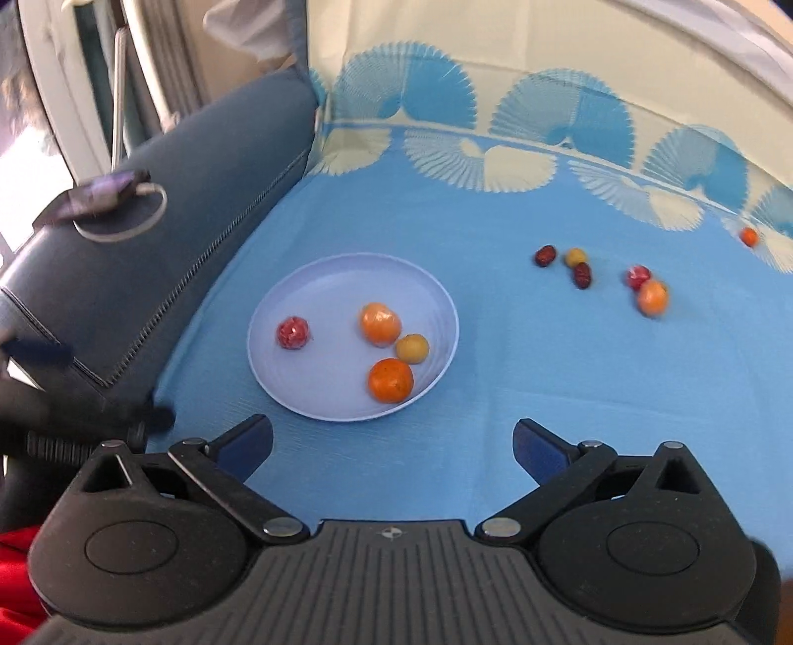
To pass between the tiny orange fruit at pixel 389,377 and the phone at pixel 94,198 without going around either, which side of the phone should the fingers skim past, right or left? right
With the camera looking straight north, which compass direction, west or east, leads from the phone toward the tiny orange fruit at pixel 389,377? east
Which of the pale blue plate at pixel 320,379 or the tiny orange fruit at pixel 389,377 could be photographed in full against the smaller backdrop? the tiny orange fruit
If you need the longer item, which of the tiny orange fruit at pixel 389,377 or the pale blue plate at pixel 320,379 should you not choose? the tiny orange fruit
